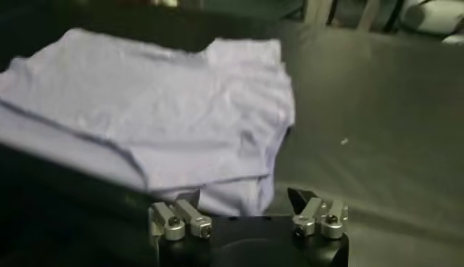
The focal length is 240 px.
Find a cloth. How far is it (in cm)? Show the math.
Pixel: (191, 112)
Endpoints: (22, 114), (286, 129)
Span in the image = √((286 − 22)² + (129 − 114)²) = 264 px
Physical span ≈ 49.3 cm
Depth = focal length × physical span ÷ span in the image = 240 × 49.3 ÷ 264 = 44.8 cm
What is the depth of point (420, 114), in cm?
45.4
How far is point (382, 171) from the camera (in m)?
0.36
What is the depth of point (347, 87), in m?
0.51
